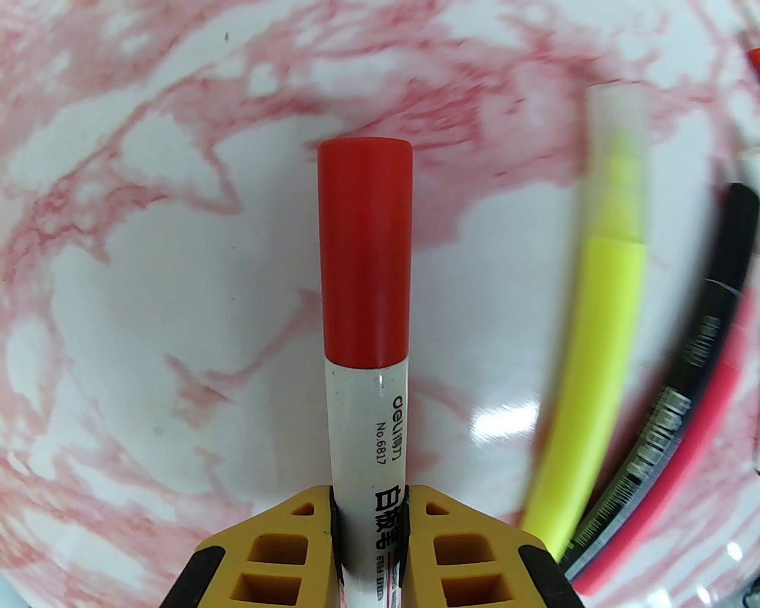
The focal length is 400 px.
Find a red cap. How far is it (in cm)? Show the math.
Location: (365, 174)
Edge pixels: (364, 138), (364, 368)
Size in pixels = 368 - 138 = 230 px
Real size: about 3.7 cm
Distance = focal length * real size / size in pixels = 400 * 3.7 / 230 = 6.4 cm
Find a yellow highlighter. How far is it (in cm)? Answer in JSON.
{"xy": [613, 256], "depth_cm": 7.3}
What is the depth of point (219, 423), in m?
0.095
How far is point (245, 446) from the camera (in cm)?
9.7
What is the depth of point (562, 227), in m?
0.082
